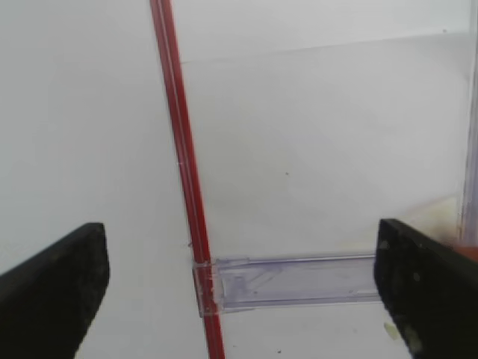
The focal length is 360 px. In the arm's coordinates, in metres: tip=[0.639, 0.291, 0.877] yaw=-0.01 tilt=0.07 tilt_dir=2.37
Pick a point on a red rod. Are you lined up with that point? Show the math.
Red rod: at (163, 19)
Spot straight below the gripper: (248, 155)
Gap right in the picture ≈ -0.045 m
Gap up in the picture ≈ 0.074 m
Picture right, in the arm's axes = (cos(yaw), sin(yaw)) = (cos(-0.01), sin(-0.01)) = (1.000, -0.010)
Picture up, in the arm's axes = (-sin(yaw), cos(yaw)) = (0.010, 1.000)
Move = gap right × picture right + gap up × picture up = -0.045 × (1.000, -0.010) + 0.074 × (0.010, 1.000) = (-0.044, 0.074) m
Target = tip + move = (0.639, 0.291) + (-0.044, 0.074) = (0.595, 0.365) m
Distance to move = √((-0.044)² + 0.074²) = 0.086 m
Lined up (within 0.02 m)? 0.086 ≥ 0.02, so no
